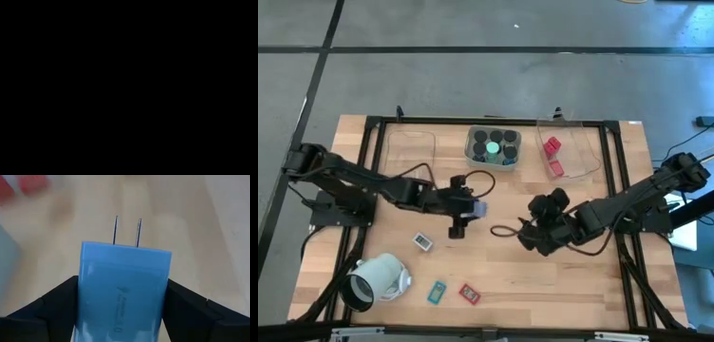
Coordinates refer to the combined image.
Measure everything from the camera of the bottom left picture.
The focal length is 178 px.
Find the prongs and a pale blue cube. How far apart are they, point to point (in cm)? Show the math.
Prongs: at (138, 233), depth ≈ 27.3 cm
Pale blue cube: at (123, 297), depth ≈ 9.0 cm
Difference across the image ≈ 7.1 cm
Depth difference = 27.3 - 9.0 = 18.3 cm
Straight-line distance = sqrt(difference across the image^2 + depth difference^2) = sqrt(7.1^2 + 18.3^2) = 19.6 cm
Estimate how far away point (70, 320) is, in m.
0.088
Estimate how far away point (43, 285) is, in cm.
26.9
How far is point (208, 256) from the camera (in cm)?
24.1
